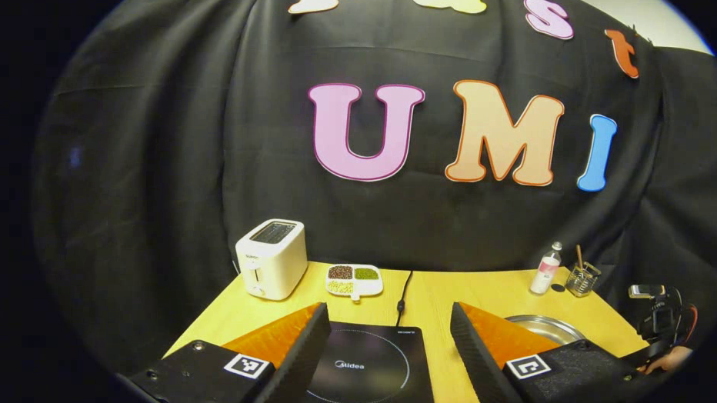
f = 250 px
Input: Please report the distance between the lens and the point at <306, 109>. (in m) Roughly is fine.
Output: 0.63
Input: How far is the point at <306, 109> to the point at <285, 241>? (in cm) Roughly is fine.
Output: 40
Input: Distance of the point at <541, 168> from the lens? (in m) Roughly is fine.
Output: 0.54
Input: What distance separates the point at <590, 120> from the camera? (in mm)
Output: 467
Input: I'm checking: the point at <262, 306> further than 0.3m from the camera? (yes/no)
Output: yes
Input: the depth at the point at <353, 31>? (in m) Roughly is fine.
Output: 0.52
